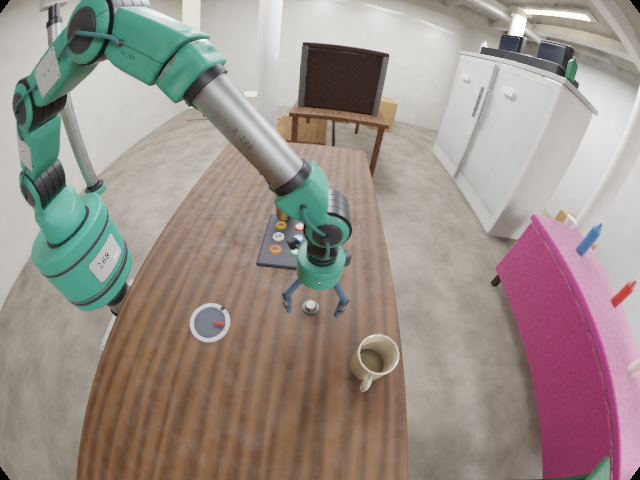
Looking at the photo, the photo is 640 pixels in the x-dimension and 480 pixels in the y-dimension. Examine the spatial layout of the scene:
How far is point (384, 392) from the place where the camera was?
501 millimetres

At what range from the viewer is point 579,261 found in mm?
936

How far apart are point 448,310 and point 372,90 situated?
2.043 m

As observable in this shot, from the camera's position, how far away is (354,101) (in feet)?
6.573

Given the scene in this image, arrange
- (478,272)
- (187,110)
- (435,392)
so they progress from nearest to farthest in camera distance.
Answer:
(435,392) < (478,272) < (187,110)

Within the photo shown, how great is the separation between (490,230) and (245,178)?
2.521 meters

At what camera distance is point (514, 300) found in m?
1.347

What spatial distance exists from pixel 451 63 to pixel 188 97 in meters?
5.829

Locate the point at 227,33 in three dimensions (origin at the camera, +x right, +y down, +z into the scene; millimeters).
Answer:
(-1964, -4384, 3380)

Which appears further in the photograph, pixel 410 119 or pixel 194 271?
pixel 410 119

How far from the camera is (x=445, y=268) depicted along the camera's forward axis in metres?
1.831

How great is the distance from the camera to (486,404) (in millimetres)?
1021

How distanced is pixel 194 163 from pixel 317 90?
1.808 m

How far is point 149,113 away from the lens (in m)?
3.313

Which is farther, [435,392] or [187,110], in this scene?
[187,110]

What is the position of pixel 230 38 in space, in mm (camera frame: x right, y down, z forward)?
(-1904, -4288, 3476)

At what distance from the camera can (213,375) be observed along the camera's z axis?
488mm

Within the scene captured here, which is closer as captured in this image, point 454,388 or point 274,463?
point 274,463

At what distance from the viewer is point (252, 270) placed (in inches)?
28.75

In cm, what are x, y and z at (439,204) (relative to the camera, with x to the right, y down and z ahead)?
(140.0, -41.6, 250.6)

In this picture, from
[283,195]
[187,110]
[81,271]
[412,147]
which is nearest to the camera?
[283,195]

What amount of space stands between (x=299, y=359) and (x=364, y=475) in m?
0.352

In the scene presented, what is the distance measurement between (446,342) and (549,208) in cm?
406.3
